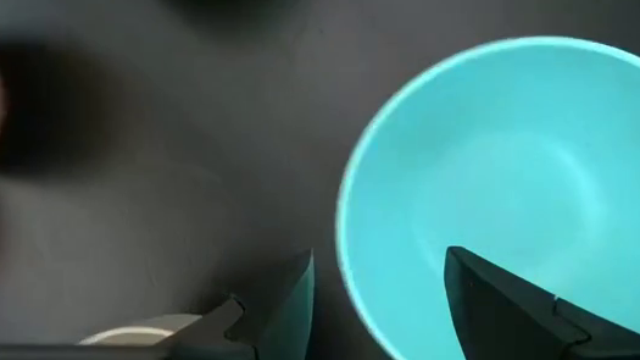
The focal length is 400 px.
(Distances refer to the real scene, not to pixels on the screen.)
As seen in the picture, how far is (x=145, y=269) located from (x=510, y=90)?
0.810 ft

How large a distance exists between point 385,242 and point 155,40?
186 mm

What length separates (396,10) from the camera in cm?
21.9

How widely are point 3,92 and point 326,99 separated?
22.3 cm

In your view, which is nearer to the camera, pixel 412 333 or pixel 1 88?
pixel 412 333

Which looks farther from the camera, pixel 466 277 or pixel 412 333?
pixel 412 333

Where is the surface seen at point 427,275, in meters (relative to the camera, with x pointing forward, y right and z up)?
(0.216, 0.060, -0.053)

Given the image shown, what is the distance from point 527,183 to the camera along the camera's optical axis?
0.210 m

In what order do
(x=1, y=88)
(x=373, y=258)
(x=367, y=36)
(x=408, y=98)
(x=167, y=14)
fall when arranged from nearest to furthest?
(x=408, y=98), (x=373, y=258), (x=367, y=36), (x=167, y=14), (x=1, y=88)

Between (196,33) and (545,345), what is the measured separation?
0.244 m

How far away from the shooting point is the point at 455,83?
0.169m

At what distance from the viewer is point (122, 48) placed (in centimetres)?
25.6

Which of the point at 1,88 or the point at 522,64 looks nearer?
the point at 522,64

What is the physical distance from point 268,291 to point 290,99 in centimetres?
17.4

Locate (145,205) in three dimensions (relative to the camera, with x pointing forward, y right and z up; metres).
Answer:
(0.265, -0.114, -0.017)

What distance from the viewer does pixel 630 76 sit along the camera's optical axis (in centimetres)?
15.3

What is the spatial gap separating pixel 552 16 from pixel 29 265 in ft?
1.219

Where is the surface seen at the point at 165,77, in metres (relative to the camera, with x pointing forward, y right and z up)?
(0.252, -0.096, 0.063)

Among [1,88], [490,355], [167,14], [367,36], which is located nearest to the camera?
[490,355]

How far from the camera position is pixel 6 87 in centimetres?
27.7

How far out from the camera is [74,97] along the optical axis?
0.267m

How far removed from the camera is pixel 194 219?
0.847 feet

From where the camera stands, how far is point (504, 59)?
0.161 m
